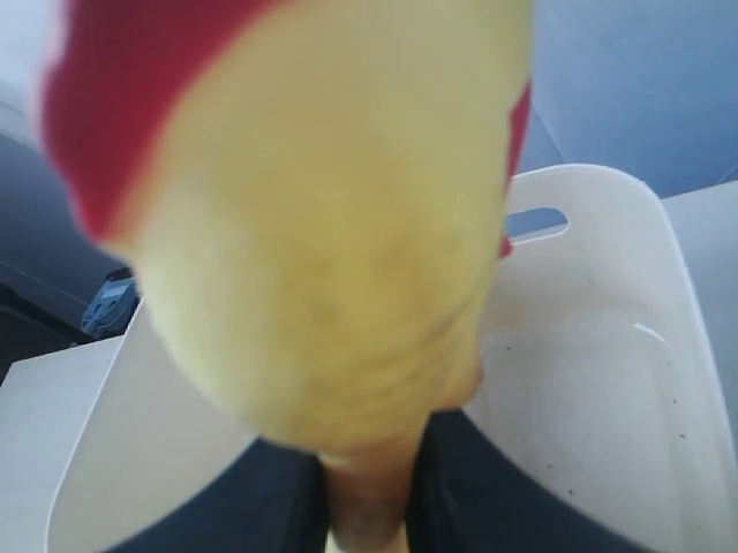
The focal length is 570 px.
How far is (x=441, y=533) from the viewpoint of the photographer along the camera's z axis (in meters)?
0.066

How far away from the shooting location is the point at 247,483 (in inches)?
2.93

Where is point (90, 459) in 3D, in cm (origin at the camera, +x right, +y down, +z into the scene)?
(-18.6, 13.9, 38.6)

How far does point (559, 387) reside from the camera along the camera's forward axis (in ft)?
1.196

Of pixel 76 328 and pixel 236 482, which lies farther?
pixel 76 328

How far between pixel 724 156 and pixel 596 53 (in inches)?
6.42

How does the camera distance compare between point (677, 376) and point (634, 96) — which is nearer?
point (677, 376)

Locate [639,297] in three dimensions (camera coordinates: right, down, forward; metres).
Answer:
(0.165, 0.027, 0.347)

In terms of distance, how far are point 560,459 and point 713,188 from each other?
0.211 m

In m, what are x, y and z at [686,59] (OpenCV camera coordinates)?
(0.242, -0.147, 0.435)

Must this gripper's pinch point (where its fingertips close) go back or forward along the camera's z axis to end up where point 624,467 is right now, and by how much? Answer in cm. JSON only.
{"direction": "forward", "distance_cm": 20.1}

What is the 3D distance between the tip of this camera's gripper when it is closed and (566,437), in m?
0.268

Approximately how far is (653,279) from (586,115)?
23.6 cm

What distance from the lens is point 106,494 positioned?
0.387 meters

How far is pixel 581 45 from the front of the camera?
17.45 inches

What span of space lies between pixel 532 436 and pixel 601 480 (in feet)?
0.151

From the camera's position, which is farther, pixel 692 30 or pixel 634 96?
pixel 634 96

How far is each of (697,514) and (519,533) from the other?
0.962 feet

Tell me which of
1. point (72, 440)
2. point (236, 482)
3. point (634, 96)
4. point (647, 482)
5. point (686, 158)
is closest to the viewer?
point (236, 482)

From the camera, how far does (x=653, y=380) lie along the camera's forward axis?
337mm

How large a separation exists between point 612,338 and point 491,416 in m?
0.092

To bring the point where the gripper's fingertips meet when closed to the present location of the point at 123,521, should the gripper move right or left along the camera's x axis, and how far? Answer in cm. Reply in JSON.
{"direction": "left", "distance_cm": 16.4}

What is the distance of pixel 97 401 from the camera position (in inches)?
15.78

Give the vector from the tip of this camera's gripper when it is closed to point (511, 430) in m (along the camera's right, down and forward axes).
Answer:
(0.093, 0.082, 0.245)

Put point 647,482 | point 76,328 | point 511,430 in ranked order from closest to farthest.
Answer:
point 647,482, point 511,430, point 76,328

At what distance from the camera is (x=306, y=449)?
0.081 m

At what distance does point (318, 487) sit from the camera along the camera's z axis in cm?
8.1
